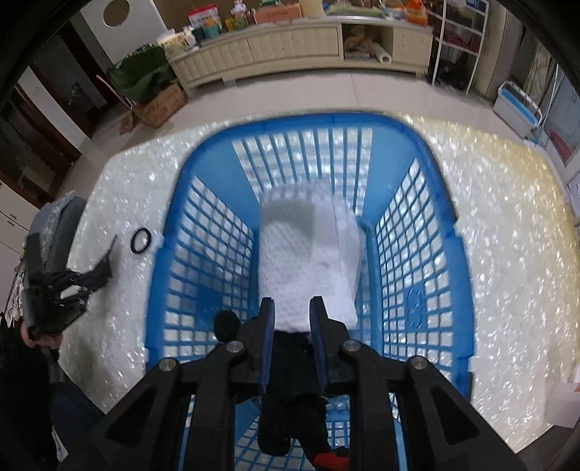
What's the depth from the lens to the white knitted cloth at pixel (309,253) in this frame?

Roughly 16.9 centimetres.

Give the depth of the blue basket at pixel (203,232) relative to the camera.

Roughly 15.8 centimetres.

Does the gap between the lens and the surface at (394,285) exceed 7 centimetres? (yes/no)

Yes.

